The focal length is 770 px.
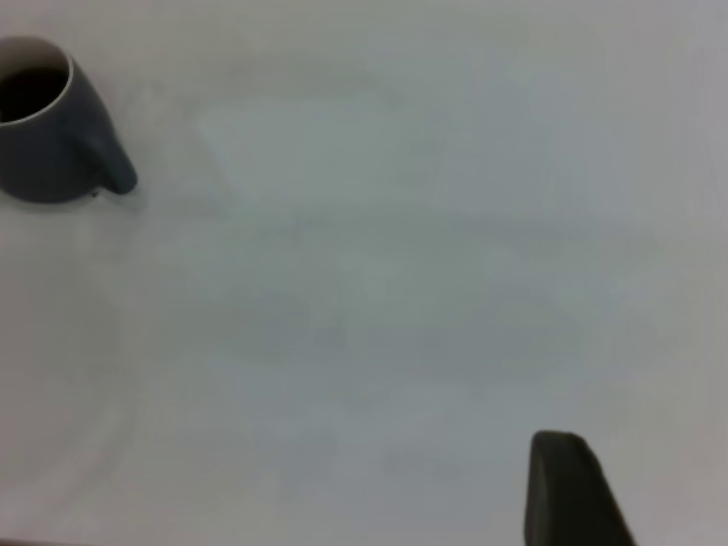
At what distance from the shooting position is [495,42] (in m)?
0.63

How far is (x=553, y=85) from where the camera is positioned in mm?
607

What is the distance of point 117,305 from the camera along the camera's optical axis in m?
0.51

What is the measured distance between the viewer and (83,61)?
1.979ft

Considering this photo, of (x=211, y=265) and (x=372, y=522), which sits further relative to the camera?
(x=211, y=265)

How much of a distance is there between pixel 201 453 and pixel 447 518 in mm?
150

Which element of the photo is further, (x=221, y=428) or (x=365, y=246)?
(x=365, y=246)

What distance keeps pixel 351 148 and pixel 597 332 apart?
22.0 cm

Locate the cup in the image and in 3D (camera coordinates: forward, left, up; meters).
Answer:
(43, 124), at (0.464, 0.192, 0.089)

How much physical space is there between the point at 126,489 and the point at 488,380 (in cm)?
22.8

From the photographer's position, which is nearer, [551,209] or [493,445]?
[493,445]

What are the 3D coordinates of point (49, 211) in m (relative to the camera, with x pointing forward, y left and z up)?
(0.537, 0.218, 0.043)

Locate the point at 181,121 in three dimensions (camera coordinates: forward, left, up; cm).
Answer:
(57.8, 13.7, 11.4)

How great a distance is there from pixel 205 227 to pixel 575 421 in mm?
278

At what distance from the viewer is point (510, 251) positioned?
0.53 metres

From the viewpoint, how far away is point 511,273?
526 millimetres

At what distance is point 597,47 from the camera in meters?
0.63

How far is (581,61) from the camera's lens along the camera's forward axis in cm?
62.0
